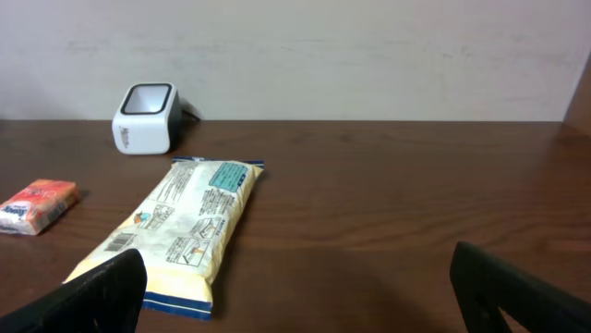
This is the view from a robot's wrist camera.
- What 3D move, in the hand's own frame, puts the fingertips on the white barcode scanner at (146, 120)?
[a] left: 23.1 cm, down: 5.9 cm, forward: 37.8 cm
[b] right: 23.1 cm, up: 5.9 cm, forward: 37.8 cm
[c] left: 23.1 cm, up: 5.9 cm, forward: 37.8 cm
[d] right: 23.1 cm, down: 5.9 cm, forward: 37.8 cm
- a
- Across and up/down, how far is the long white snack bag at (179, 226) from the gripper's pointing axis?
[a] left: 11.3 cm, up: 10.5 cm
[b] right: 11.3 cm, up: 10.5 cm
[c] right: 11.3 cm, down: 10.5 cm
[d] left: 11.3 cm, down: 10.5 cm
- d
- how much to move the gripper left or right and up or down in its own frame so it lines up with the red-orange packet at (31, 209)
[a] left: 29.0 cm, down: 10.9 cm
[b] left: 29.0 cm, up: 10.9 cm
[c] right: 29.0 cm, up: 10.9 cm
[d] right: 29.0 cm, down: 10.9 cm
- a
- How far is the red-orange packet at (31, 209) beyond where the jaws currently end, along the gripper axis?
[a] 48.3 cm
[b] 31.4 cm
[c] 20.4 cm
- c
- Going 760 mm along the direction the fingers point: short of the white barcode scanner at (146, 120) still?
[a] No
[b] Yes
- a
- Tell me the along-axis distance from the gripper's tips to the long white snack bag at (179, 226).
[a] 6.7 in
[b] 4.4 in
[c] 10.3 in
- a
